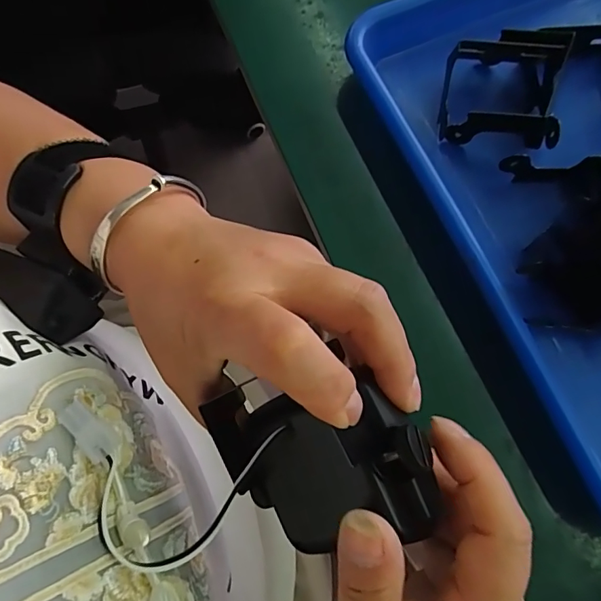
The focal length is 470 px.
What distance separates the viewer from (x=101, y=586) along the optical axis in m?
0.17

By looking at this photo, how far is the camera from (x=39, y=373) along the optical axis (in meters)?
0.18

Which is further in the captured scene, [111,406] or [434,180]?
[434,180]

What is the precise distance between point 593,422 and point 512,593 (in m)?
0.14

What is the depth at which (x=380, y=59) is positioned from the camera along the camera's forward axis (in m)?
0.30

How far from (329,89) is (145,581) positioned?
289mm

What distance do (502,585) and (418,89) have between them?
274mm

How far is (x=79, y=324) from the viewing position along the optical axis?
22.3 cm

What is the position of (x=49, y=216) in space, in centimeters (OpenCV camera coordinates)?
(-11.3, -3.8, 21.3)

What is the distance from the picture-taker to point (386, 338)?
0.16 meters

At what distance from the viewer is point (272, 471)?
0.634ft

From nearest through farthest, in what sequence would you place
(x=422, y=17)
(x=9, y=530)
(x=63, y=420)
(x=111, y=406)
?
(x=9, y=530), (x=63, y=420), (x=111, y=406), (x=422, y=17)

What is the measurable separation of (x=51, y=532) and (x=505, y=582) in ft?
0.50

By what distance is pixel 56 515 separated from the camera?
0.17 meters

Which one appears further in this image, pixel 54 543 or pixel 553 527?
pixel 553 527

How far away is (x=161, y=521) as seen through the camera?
0.667 ft

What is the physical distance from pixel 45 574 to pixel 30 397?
6.1 centimetres

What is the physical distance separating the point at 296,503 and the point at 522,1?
33.8 cm

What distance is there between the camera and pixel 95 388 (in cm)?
20.2

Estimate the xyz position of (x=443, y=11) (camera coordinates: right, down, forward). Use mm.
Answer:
(89, -181, 296)

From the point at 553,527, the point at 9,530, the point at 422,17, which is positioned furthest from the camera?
the point at 422,17

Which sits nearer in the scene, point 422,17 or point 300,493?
point 300,493

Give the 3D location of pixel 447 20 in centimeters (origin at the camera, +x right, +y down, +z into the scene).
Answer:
(9.3, -17.8, 30.0)
